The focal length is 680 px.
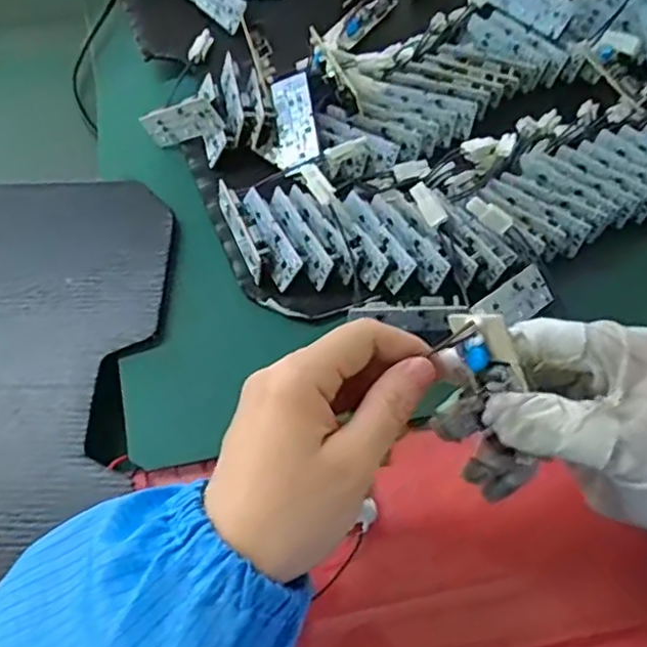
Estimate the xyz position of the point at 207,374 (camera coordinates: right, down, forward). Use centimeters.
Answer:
(-6.3, 2.7, 37.0)

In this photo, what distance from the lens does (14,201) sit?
0.428 meters

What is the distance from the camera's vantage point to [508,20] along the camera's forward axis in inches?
18.86

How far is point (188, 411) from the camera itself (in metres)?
0.359

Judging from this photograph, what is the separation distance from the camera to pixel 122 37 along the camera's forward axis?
52.0 cm

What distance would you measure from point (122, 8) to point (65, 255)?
23.8 centimetres

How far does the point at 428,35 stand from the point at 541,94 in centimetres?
8.8

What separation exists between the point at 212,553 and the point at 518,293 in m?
0.228

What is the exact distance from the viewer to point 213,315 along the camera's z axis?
1.277 ft

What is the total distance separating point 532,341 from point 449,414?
0.046m

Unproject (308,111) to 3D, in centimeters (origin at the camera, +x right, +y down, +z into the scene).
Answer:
(-0.9, -13.2, 41.9)

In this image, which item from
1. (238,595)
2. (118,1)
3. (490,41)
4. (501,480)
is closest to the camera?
(238,595)

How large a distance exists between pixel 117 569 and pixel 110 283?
0.670 feet

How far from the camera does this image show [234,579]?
0.229m

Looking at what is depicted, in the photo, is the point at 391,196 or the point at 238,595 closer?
the point at 238,595

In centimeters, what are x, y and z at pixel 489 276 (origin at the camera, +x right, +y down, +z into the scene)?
(9.4, -2.6, 38.6)

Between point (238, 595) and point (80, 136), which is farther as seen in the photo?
point (80, 136)

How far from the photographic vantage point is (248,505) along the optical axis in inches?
9.21

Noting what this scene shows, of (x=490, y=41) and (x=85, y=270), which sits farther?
(x=490, y=41)

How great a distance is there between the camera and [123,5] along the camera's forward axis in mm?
523

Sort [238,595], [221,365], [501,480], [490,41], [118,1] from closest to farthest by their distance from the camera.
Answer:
[238,595] < [501,480] < [221,365] < [490,41] < [118,1]

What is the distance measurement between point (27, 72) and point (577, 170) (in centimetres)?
41.1

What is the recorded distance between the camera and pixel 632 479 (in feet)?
0.855
